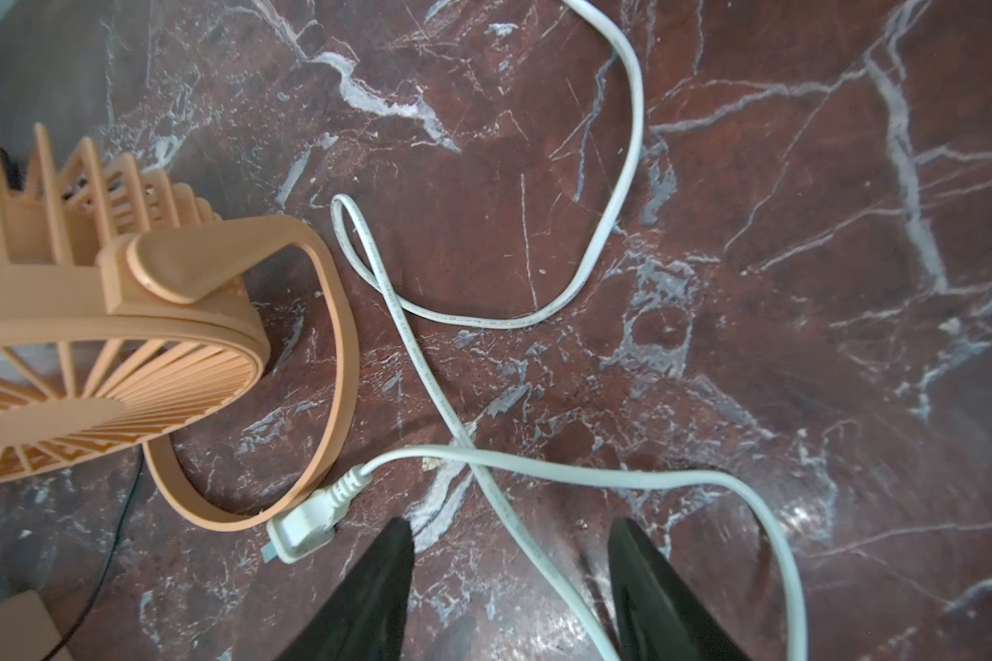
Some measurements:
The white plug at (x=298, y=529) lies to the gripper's left.
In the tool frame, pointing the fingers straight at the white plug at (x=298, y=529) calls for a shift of 8.9cm left and 5.3cm down.
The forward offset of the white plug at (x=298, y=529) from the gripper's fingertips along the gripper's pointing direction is 4.1cm.
